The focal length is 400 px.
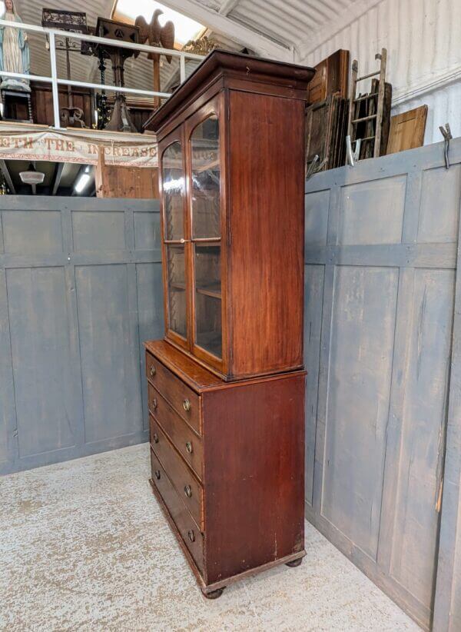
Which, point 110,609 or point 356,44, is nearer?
point 110,609

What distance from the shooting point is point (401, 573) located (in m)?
1.58

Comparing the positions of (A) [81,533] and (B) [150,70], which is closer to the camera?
(A) [81,533]

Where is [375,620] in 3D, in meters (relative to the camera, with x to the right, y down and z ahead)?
(0.57, 1.19, 1.56)

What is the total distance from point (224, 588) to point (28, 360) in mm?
1835

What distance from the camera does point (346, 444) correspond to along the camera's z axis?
1816 millimetres

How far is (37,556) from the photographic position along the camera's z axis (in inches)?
76.7

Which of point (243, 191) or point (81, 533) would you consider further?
point (81, 533)

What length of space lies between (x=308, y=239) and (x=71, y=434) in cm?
211

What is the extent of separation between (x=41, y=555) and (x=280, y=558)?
1.16m

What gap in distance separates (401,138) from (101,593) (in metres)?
2.64

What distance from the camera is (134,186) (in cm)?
318

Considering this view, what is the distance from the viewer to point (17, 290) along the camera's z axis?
257 cm

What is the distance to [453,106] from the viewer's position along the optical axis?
2.00 metres

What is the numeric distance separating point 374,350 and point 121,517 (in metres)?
1.65

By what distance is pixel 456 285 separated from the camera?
4.26 feet

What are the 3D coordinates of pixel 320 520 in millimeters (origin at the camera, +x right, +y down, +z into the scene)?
(460, 1044, 2033)

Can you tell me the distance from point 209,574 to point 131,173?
2.77m

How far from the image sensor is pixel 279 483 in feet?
5.72

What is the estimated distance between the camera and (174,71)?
194 inches

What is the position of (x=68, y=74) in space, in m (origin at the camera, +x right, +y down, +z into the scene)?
(-1.62, -2.42, 4.00)

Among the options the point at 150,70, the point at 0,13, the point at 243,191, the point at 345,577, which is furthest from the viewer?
the point at 150,70

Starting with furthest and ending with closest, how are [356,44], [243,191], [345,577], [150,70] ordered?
[150,70] → [356,44] → [345,577] → [243,191]
